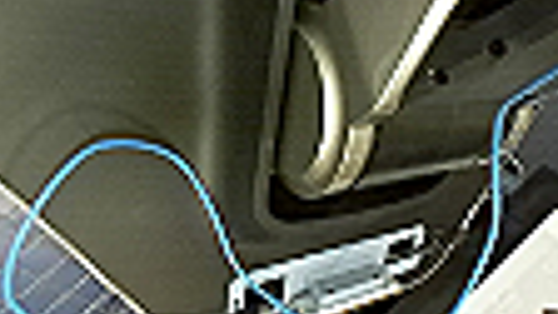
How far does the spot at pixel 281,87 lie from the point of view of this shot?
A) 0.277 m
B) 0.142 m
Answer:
A
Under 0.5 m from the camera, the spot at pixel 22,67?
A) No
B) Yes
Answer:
B
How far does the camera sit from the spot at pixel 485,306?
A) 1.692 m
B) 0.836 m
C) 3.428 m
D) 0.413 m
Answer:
B
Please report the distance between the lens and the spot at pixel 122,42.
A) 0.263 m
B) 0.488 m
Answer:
A
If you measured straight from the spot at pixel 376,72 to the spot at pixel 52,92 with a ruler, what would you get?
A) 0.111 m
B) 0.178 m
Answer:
B
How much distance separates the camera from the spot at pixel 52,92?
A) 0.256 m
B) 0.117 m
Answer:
A
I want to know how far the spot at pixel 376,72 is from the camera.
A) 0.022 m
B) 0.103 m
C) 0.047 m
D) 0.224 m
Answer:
D
